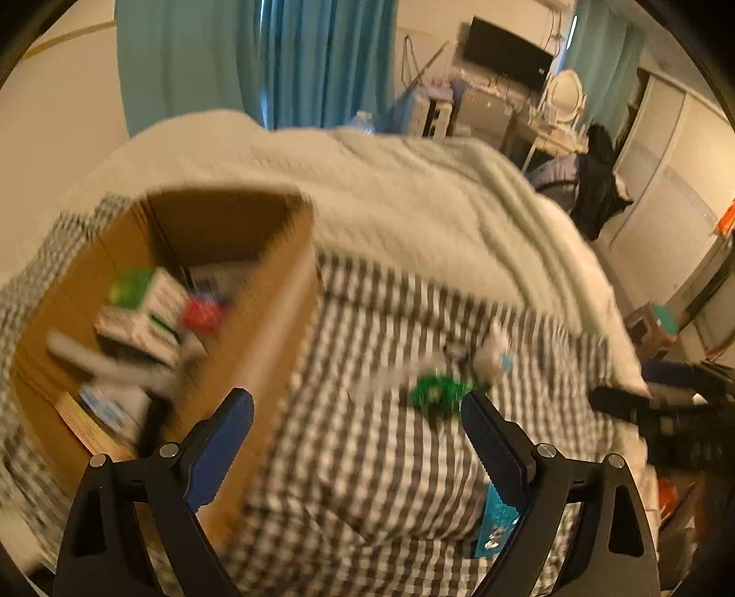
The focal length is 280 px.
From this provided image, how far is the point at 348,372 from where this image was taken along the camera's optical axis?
30.6 centimetres

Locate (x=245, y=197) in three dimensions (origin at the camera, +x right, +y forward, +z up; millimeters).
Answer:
(-106, 236, 108)

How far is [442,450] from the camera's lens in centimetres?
25.5

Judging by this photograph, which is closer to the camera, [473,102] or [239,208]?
[239,208]

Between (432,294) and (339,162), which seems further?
(339,162)

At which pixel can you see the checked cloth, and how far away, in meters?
[367, 459], 0.232 meters

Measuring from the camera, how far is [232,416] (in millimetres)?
86

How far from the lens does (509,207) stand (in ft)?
1.625

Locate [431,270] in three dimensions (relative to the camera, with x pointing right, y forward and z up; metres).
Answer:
(0.099, 0.368, 0.056)

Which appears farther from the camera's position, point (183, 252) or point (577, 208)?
point (577, 208)

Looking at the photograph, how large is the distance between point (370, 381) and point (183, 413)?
0.710 ft

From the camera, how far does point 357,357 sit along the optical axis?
31.9 centimetres

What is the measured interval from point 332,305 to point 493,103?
6.242 ft

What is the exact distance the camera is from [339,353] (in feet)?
1.034

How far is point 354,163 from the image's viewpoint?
54.7 centimetres

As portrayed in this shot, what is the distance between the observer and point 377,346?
1.090 ft

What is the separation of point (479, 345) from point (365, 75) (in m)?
2.004

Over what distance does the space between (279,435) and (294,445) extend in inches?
0.69

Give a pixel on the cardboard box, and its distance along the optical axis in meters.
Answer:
(257, 321), 0.182 meters
